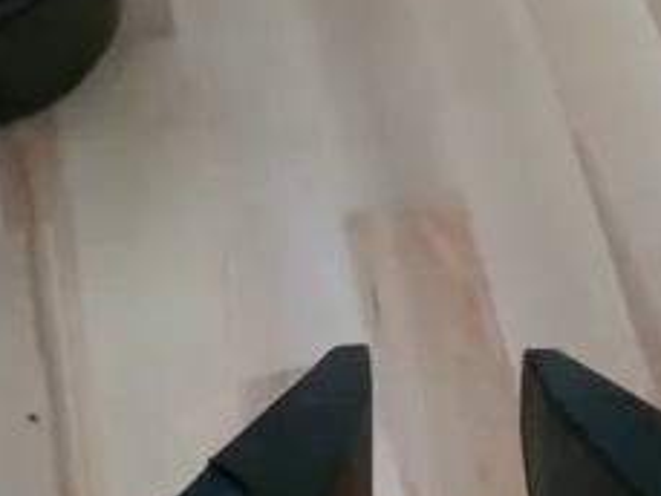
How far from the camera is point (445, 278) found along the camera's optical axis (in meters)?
0.312

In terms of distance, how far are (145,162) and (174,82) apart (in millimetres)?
33

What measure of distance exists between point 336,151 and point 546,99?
0.262 ft

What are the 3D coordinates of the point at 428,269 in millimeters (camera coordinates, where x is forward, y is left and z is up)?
(312, -33, -7)

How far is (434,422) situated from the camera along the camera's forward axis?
295 mm

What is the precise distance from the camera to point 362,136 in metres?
0.329

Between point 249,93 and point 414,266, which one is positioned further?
point 249,93

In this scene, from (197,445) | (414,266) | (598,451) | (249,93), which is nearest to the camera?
(598,451)

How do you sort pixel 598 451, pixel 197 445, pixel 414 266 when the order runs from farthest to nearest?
1. pixel 414 266
2. pixel 197 445
3. pixel 598 451

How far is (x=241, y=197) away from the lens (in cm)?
32.0

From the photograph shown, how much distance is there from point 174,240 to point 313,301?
0.051 meters

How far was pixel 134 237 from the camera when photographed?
1.030 ft

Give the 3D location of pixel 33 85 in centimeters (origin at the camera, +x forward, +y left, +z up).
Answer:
(31.0, 9.8, 5.4)

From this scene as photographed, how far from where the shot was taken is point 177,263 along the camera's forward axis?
31.1 cm

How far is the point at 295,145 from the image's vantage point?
0.327 m

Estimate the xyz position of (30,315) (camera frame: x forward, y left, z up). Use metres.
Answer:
(0.304, 0.096, -0.022)

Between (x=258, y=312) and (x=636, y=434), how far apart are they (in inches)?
9.08

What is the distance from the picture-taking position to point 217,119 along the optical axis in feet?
1.083

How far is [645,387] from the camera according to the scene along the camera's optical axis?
30.0cm

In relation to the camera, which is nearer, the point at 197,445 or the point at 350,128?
the point at 197,445

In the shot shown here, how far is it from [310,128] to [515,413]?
0.394 ft

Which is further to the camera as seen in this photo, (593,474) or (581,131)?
(581,131)
